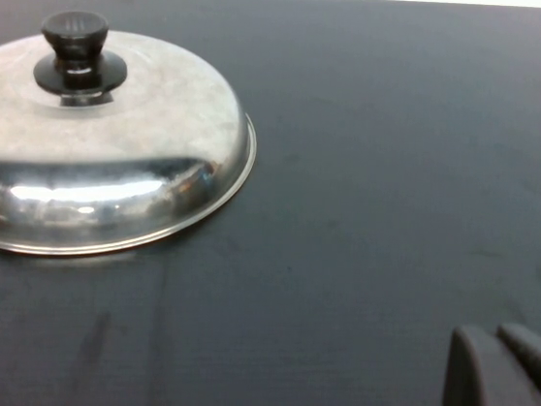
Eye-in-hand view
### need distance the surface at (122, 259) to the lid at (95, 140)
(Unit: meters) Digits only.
0.060

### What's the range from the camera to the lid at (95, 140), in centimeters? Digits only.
28.5

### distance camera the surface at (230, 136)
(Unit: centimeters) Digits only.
32.1

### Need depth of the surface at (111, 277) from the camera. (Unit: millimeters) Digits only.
269

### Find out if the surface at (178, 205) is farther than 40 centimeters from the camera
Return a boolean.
False

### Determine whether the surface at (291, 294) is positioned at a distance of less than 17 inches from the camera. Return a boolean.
True

